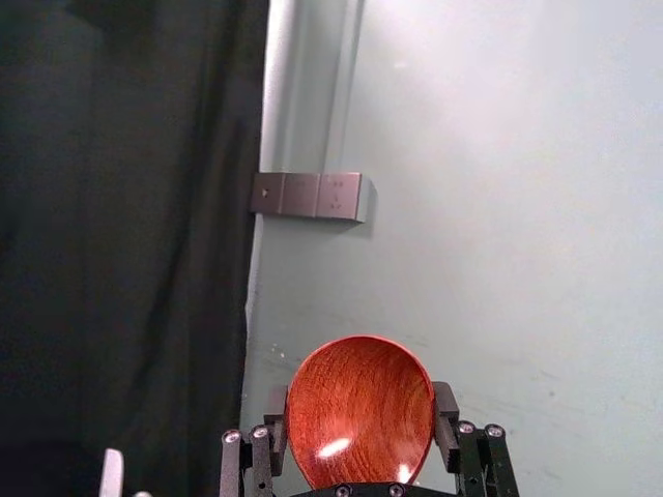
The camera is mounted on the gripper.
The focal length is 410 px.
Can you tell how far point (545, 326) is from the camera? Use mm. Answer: 606 millimeters
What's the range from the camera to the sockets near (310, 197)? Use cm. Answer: 79.3 centimeters
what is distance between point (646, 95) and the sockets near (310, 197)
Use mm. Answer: 541 millimeters
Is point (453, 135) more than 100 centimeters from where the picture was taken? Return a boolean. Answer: false
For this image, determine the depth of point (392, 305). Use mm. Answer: 737 millimeters
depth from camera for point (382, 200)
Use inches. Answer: 29.8 inches
